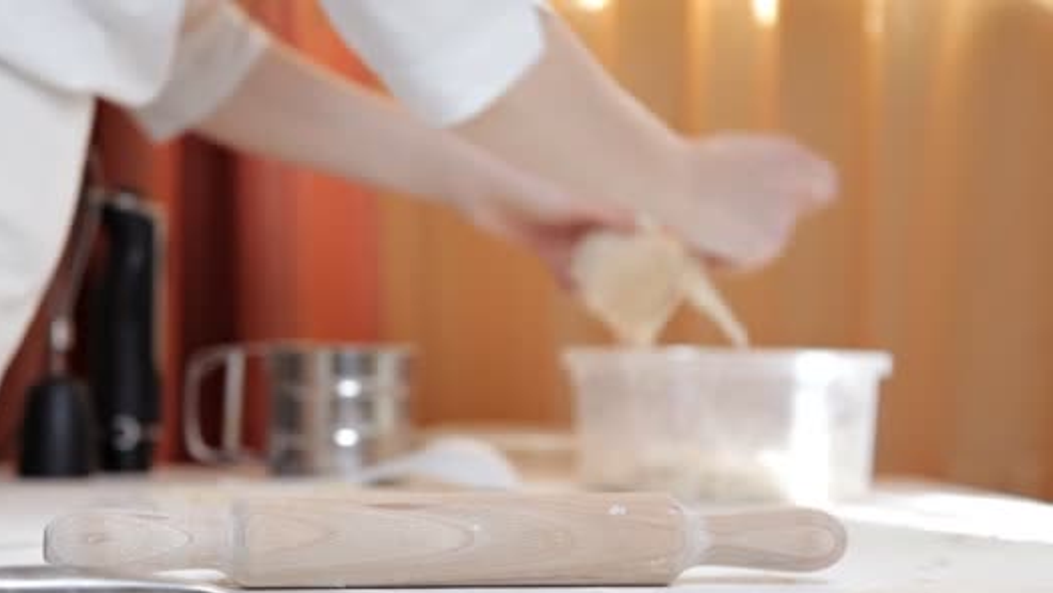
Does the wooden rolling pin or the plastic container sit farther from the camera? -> plastic container
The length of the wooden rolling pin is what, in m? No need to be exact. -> 0.4
